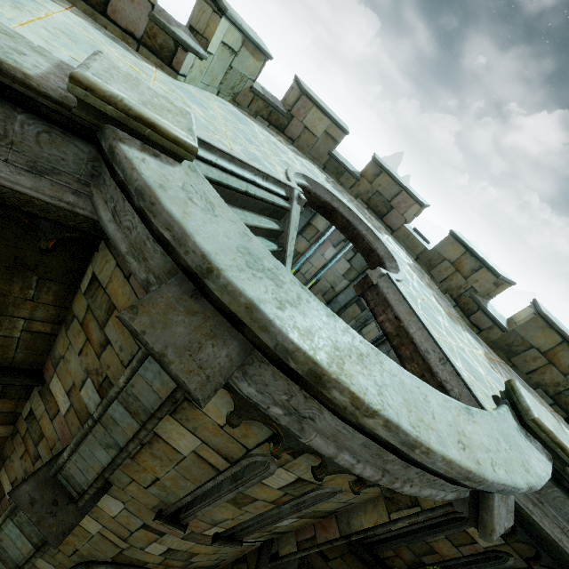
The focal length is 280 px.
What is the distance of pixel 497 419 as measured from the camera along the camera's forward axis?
11.8 ft

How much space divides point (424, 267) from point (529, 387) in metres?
4.20

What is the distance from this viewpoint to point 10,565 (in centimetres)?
484

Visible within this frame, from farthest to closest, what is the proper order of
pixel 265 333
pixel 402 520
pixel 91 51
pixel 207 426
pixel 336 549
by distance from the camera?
1. pixel 336 549
2. pixel 402 520
3. pixel 91 51
4. pixel 207 426
5. pixel 265 333

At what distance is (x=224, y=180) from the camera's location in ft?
13.0

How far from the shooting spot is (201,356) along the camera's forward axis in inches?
81.8

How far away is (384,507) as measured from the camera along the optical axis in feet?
13.3

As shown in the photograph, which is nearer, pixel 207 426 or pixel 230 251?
pixel 230 251

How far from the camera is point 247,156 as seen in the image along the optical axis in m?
4.89

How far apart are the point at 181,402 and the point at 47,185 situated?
8.20 feet

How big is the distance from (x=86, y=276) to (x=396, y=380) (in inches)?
148

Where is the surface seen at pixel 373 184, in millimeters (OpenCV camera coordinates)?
(3175, -3554, 10109)

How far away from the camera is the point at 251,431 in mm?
3031

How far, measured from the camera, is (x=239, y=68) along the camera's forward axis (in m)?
6.68

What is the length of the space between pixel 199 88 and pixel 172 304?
19.7ft

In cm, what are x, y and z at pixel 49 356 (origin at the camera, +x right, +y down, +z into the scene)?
(-373, 115, 451)

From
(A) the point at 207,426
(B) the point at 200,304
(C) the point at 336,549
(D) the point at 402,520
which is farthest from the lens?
(C) the point at 336,549

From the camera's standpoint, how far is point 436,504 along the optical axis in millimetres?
3605

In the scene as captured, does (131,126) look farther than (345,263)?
No

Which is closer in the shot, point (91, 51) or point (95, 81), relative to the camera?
point (95, 81)

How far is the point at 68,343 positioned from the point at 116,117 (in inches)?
129

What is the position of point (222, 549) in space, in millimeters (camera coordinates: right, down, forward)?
(-1116, 4795, 5141)

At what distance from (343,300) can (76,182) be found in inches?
383
